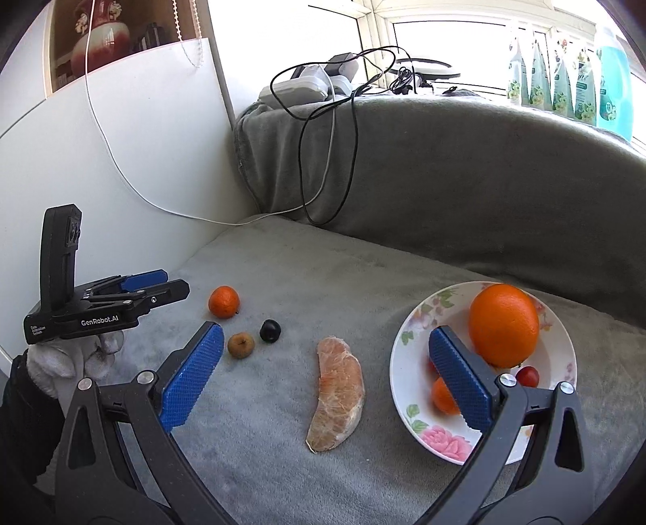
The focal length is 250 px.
Which sits further from the lens, the floral plate at column 423, row 429 or the peeled segment at column 338, row 394?
1: the floral plate
2: the peeled segment
Answer: 2
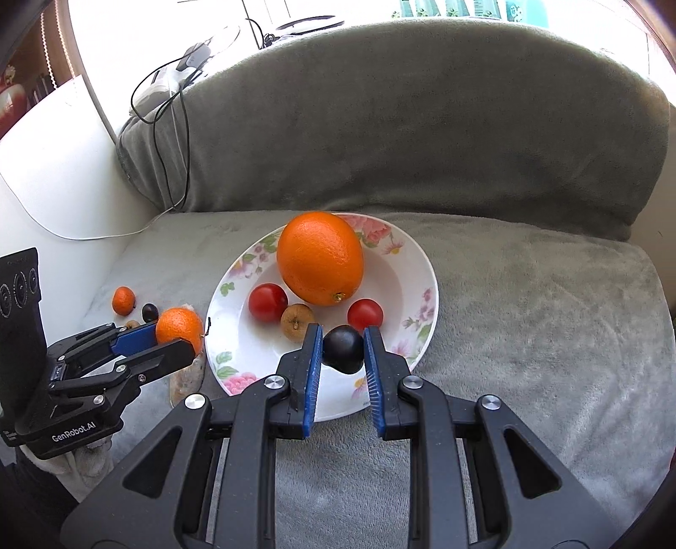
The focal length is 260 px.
Which sits further from the lens, the spot at column 293, row 372 or the dark grape at column 343, row 348?
1: the dark grape at column 343, row 348
2: the spot at column 293, row 372
Answer: 1
